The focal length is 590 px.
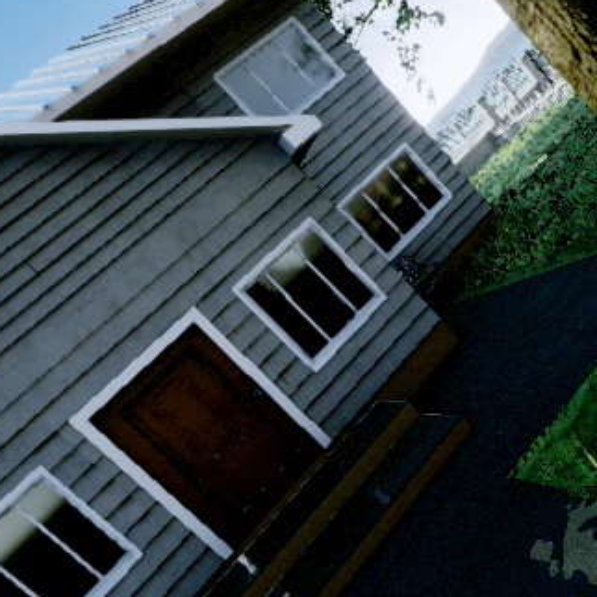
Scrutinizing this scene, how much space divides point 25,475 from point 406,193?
306 inches

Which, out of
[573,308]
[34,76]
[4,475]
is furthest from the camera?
[34,76]

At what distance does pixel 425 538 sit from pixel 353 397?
287 centimetres

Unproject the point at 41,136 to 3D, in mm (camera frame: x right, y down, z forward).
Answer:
(-2606, -1673, 6787)

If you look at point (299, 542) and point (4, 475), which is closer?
point (299, 542)

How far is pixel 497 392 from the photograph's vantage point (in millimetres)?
5500

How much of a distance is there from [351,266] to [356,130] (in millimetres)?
4564

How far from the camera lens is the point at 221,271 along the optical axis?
7.12 meters

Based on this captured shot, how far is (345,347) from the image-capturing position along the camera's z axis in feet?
23.9

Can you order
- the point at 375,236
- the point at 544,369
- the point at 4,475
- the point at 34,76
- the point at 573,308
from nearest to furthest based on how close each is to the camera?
the point at 544,369, the point at 573,308, the point at 4,475, the point at 375,236, the point at 34,76

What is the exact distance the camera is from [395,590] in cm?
418

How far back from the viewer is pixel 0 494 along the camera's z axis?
20.7 feet

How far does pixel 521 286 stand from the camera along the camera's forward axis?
7.53m

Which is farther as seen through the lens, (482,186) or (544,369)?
(482,186)

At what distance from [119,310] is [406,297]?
3.39 metres

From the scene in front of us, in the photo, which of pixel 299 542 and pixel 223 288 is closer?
pixel 299 542

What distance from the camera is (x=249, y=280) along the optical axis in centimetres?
718

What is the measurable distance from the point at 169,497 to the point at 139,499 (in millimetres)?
297

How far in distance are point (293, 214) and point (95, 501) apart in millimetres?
3873

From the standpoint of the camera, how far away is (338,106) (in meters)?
11.1

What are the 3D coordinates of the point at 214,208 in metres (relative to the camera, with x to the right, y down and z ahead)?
(-0.93, -1.04, 7.24)

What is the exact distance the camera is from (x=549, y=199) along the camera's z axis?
1021 centimetres

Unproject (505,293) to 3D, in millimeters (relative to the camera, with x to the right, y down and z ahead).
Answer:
(2867, -67, 7858)
